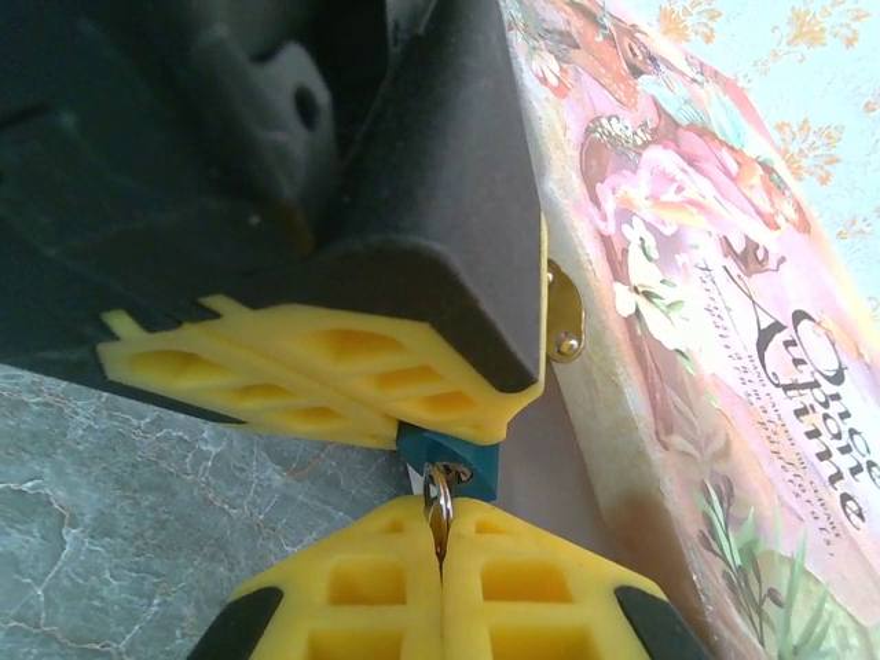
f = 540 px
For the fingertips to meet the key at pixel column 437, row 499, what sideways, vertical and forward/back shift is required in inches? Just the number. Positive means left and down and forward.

+0.1, -0.3, -0.1

